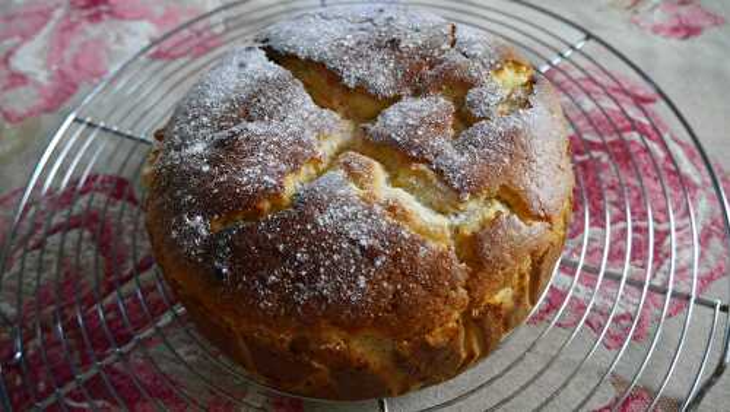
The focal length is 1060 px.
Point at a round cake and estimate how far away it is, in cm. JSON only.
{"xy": [361, 199], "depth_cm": 49.9}
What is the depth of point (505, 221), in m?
0.50
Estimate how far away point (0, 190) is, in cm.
66.2
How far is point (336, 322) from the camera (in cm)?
47.8
